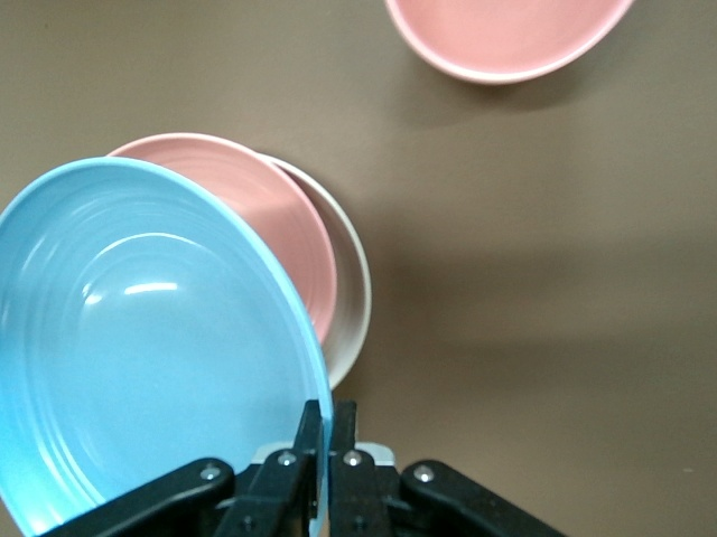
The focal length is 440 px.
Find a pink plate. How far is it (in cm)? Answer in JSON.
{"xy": [260, 192], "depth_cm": 29.7}
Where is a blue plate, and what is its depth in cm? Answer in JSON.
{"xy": [160, 349], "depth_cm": 15.7}
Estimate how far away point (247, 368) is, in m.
0.162
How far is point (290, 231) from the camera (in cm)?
30.1
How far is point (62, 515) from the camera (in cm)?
17.5
